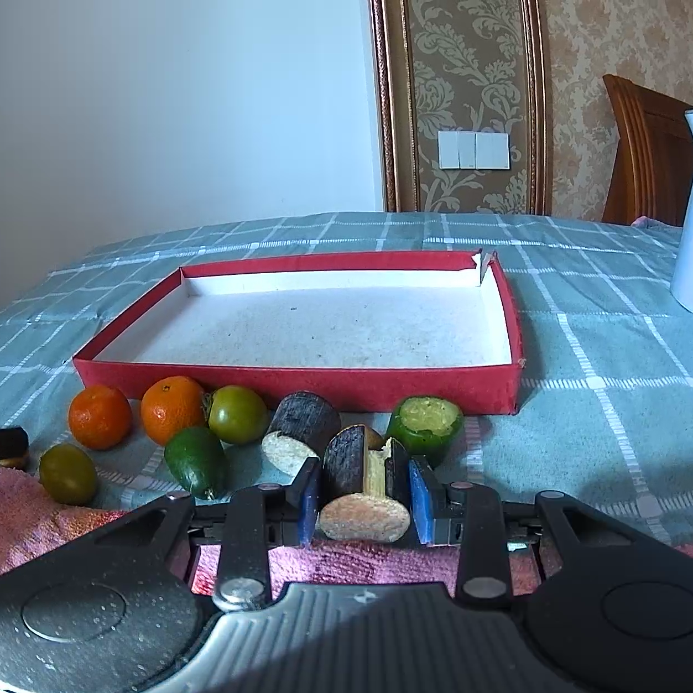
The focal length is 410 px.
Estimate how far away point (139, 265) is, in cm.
56.6
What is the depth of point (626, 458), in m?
0.192
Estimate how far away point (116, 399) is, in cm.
22.7
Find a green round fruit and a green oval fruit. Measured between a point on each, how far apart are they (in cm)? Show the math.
Green round fruit: pixel (237, 413), depth: about 21.2 cm
Green oval fruit: pixel (196, 462), depth: about 18.4 cm
Offset in the image plane: about 2.5 cm
Depth offset = 21.2 - 18.4 = 2.8 cm
Total distance = sqrt(offset in the image plane^2 + depth offset^2) = sqrt(2.5^2 + 2.8^2) = 3.8 cm
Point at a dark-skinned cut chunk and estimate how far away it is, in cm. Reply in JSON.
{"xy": [363, 487], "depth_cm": 12.3}
